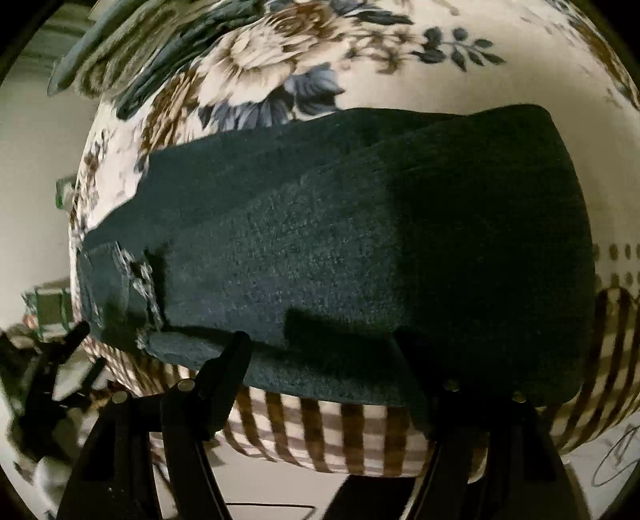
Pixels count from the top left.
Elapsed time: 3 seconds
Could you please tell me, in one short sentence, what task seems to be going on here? A robot or hand-held gripper seems to be folding clothing on a cloth-covered surface.
Does pixel 427,429 appear deeper in the image than the dark jeans seen at 360,240? Yes or no? No.
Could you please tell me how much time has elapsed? The elapsed time is 3 seconds.
Guess how far pixel 265,475 is from the lens. Give it in centimetres. 75.5 cm.
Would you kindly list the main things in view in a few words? Dark jeans, patterned cloth, folded fabrics, black gripper parts
So how far away from us is pixel 313,189 in this picture in centimetres? 12.5 cm.
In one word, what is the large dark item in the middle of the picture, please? Jeans
